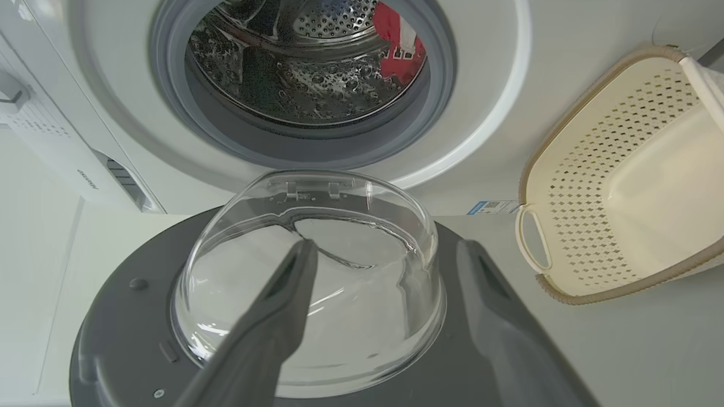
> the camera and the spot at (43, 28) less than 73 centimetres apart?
Yes.
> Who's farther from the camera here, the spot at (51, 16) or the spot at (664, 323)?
The spot at (664, 323) is more distant.
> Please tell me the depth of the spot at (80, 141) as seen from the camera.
The spot at (80, 141) sits about 42.2 centimetres away.
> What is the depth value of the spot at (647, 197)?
Looks like 45.8 centimetres.
